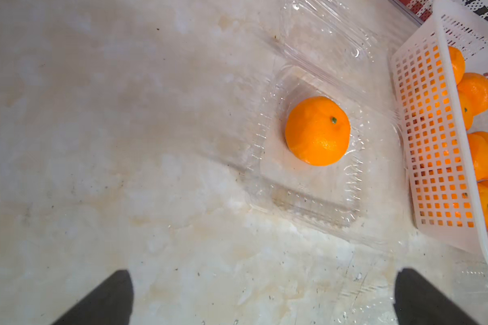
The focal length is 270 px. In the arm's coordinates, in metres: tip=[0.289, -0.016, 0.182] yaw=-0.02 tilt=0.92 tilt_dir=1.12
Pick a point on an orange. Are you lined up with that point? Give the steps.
Orange: at (319, 123)
Going straight down, the gripper lands at: (167, 254)
Error right in the picture ≈ 0.127 m
Error up in the picture ≈ 0.117 m
Picture right, in the arm's axes = (cos(yaw), sin(yaw)) = (cos(-0.02), sin(-0.02)) = (1.000, -0.020)
Picture up, in the arm's axes = (-sin(yaw), cos(yaw)) = (0.020, 1.000)
Move = error right × picture right + error up × picture up = 0.127 × (1.000, -0.020) + 0.117 × (0.020, 1.000) = (0.129, 0.114) m
Target = tip + move = (0.289, -0.016) + (0.129, 0.114) = (0.418, 0.098) m
Distance to move = √(0.129² + 0.114²) = 0.172 m
Lined up (within 0.02 m)? 0.172 ≥ 0.02, so no
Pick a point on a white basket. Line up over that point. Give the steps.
White basket: at (437, 101)
Going straight down, the gripper lands at: (167, 254)
Error right in the picture ≈ 0.317 m
Error up in the picture ≈ 0.174 m
Picture right, in the arm's axes = (cos(yaw), sin(yaw)) = (cos(-0.02), sin(-0.02)) = (1.000, -0.020)
Picture up, in the arm's axes = (-sin(yaw), cos(yaw)) = (0.020, 1.000)
Move = error right × picture right + error up × picture up = 0.317 × (1.000, -0.020) + 0.174 × (0.020, 1.000) = (0.320, 0.168) m
Target = tip + move = (0.289, -0.016) + (0.320, 0.168) = (0.609, 0.152) m
Distance to move = √(0.320² + 0.168²) = 0.361 m
Already lined up (within 0.02 m)? 0.361 ≥ 0.02, so no
